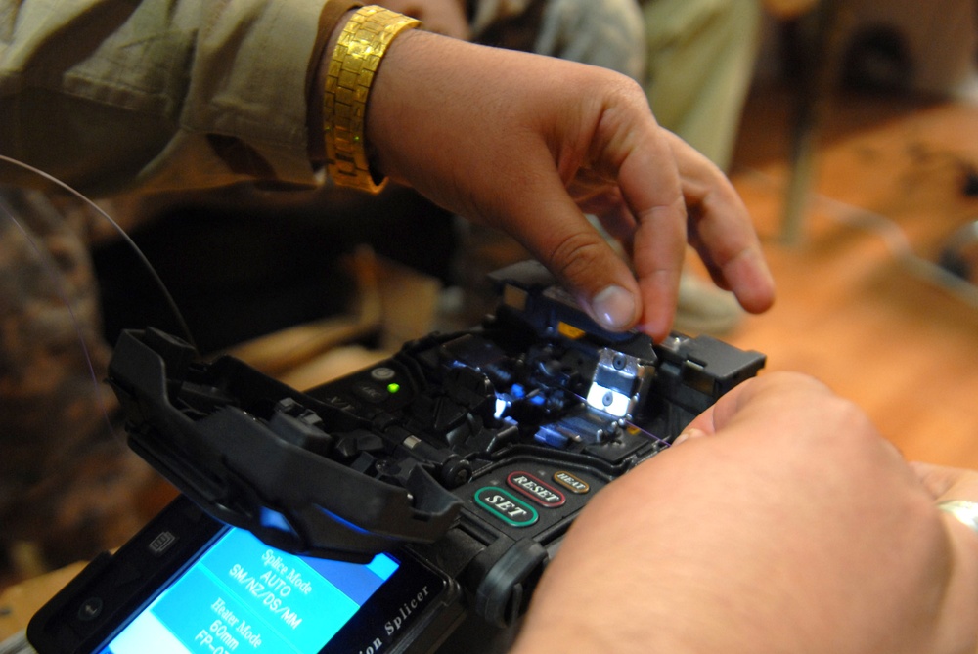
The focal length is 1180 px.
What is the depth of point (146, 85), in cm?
40.2
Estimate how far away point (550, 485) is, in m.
0.346
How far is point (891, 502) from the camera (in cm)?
30.0
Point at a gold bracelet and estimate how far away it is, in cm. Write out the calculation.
Location: (356, 93)
Opposite edges: (340, 185), (372, 5)
Size in the image = sqrt((372 - 340)^2 + (185 - 5)^2) = 183 px
Real size ≈ 6.2 cm
Distance = focal length * real size / size in the image = 1180 * 6.2 / 183 = 40.0 cm
